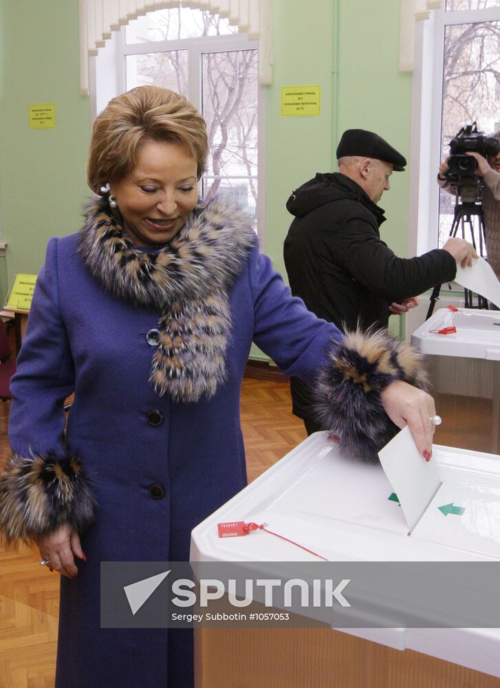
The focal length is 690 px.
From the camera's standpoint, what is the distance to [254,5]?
4367 mm

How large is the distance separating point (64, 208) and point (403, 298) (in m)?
4.09

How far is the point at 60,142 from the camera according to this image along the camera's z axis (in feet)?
17.9

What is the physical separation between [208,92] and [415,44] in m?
1.64

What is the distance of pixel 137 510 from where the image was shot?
1.20 m

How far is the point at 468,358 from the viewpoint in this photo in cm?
199

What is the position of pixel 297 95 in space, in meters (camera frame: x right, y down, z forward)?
(0.30, -1.58, 4.40)

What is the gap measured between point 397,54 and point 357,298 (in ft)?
8.12

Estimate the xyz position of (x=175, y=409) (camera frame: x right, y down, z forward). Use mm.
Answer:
(-127, 110, 1171)

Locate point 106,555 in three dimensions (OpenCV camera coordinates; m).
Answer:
(-0.25, 0.37, 1.22)

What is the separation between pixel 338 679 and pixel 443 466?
40 centimetres

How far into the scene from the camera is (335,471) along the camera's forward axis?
1.04 m

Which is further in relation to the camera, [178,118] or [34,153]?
[34,153]

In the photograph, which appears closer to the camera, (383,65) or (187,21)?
(383,65)

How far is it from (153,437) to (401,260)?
111 cm

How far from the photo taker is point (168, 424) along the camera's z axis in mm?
1167

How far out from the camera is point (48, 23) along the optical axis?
5277mm

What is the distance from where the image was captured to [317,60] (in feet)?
14.0

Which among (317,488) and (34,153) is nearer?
(317,488)

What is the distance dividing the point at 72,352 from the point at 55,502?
0.82ft

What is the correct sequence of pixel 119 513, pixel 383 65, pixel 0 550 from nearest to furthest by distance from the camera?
pixel 119 513
pixel 0 550
pixel 383 65

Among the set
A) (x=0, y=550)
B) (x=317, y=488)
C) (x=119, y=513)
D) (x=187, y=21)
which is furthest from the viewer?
(x=187, y=21)

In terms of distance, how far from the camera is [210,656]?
825mm
